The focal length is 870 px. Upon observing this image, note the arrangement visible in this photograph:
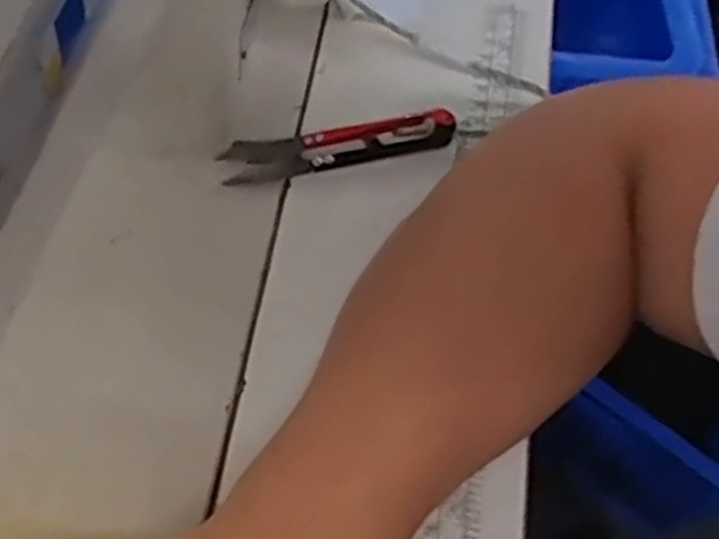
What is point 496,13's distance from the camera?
441 millimetres

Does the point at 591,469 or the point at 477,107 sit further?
the point at 591,469

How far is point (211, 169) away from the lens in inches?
14.50

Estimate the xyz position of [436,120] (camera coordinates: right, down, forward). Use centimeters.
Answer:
(3.4, -6.7, 39.4)

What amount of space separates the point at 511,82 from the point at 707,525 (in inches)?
23.16

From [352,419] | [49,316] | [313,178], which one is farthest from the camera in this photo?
[313,178]

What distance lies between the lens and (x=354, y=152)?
39.3 cm

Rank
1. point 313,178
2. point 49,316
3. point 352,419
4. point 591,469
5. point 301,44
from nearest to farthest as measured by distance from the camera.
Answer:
1. point 352,419
2. point 49,316
3. point 313,178
4. point 301,44
5. point 591,469

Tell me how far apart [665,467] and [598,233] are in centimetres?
57.7

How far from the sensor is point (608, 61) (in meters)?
0.532

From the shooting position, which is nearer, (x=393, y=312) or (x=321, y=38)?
(x=393, y=312)

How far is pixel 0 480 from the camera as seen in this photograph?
297 mm

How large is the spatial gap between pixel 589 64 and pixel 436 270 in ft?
0.877

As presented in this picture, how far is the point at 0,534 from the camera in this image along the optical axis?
0.941 ft

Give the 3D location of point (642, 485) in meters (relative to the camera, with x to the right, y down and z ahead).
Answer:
(0.262, 0.201, 0.850)

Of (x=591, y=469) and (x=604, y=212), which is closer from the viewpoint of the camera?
(x=604, y=212)

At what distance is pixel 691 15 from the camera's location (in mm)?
537

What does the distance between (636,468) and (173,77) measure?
639mm

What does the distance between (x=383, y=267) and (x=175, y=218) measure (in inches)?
3.69

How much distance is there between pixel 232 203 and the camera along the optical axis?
367mm

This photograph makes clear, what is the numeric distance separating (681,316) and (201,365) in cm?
17.4

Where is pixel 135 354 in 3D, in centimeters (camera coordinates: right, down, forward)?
(-8.8, 3.3, 33.5)

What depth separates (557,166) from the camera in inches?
12.43
